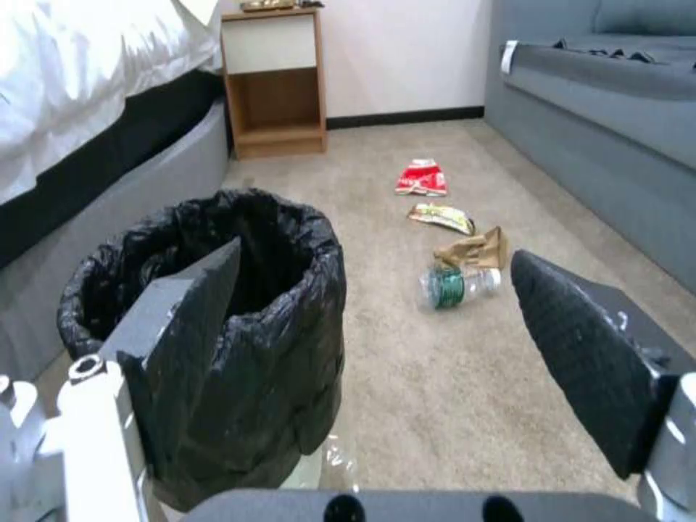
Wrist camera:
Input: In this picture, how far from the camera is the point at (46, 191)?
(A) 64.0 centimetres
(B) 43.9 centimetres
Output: (A)
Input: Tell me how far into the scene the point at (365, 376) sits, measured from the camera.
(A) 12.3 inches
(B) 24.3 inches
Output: (B)
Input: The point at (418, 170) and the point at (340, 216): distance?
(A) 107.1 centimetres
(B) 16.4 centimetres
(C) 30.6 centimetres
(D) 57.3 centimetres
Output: (C)
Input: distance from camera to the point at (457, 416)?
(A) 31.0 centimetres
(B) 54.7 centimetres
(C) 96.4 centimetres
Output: (B)
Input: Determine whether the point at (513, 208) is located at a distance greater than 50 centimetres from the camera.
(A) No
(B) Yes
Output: (B)
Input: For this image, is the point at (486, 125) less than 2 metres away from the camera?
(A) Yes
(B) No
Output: (A)
